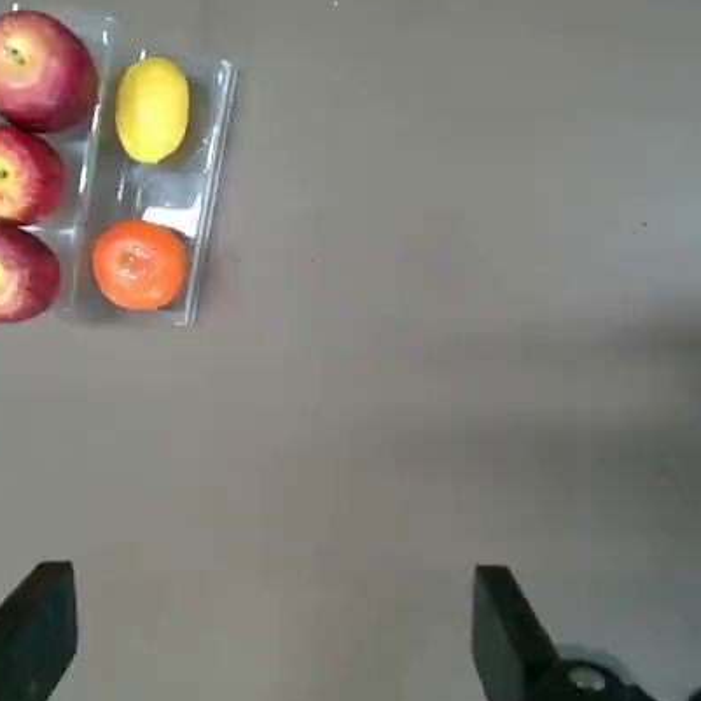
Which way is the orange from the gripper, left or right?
left
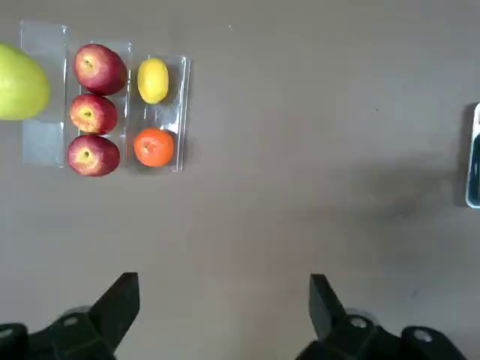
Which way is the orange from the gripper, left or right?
left
